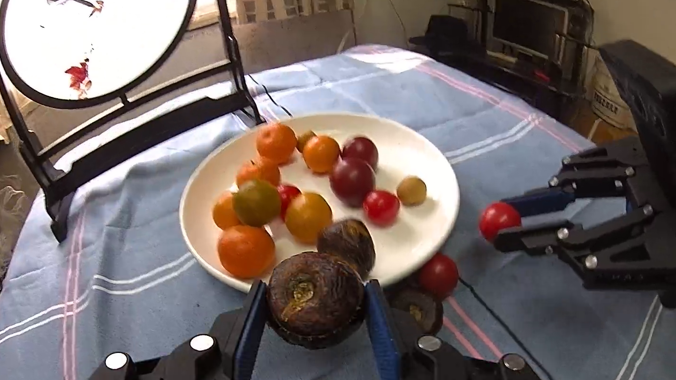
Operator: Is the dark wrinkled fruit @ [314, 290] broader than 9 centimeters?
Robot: no
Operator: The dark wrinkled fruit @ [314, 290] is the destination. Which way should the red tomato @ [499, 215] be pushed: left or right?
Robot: left
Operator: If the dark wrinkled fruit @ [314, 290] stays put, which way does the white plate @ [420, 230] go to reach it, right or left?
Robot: left
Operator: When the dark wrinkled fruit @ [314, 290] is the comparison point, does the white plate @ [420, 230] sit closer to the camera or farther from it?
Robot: farther
